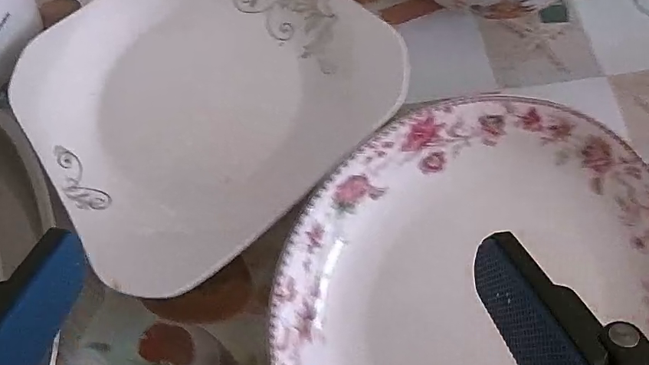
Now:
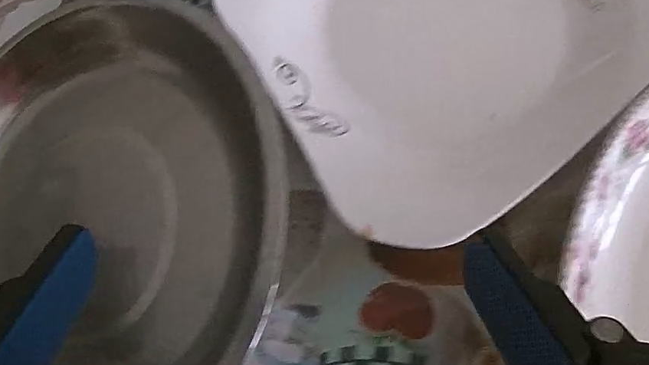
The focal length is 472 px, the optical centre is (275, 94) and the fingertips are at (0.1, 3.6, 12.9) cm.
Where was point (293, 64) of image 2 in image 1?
[69, 150]
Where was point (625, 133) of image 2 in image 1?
[334, 190]
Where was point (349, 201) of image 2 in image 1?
[103, 262]
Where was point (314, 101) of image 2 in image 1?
[84, 181]
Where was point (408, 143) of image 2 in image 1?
[157, 210]
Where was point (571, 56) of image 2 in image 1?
[302, 117]
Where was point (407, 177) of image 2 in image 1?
[152, 239]
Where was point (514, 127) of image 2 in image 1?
[244, 187]
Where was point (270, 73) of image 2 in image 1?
[51, 160]
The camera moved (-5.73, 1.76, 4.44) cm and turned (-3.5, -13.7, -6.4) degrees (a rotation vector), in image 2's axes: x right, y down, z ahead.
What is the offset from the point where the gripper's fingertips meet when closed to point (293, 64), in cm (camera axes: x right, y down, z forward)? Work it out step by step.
Same point in image 1: (69, 150)
Lens distortion: too large to triangulate
Depth ≈ 19.8 cm
Right of the camera = (x - centre x) × depth / focal length = (293 - 275) × 19.8 / 472 = 0.8 cm
Down from the camera = (y - centre y) × depth / focal length = (64 - 94) × 19.8 / 472 = -1.3 cm
Offset = (right, down, depth) - fingertips = (0.8, -1.3, 19.8) - (0.1, 3.6, 12.9) = (0.7, -4.9, 6.9) cm
Would closing now pinch that exact spot? no
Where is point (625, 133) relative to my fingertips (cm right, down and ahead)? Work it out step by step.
Same point in image 1: (334, 190)
Lens distortion: too large to triangulate
Depth ≈ 12.6 cm
Right of the camera ≈ 11.8 cm
Down from the camera ≈ 1.3 cm
Offset = (right, down, depth) - fingertips = (11.8, 1.3, 12.6) - (0.1, 3.6, 12.9) = (11.7, -2.3, -0.3) cm
Would closing now pinch that exact spot? no
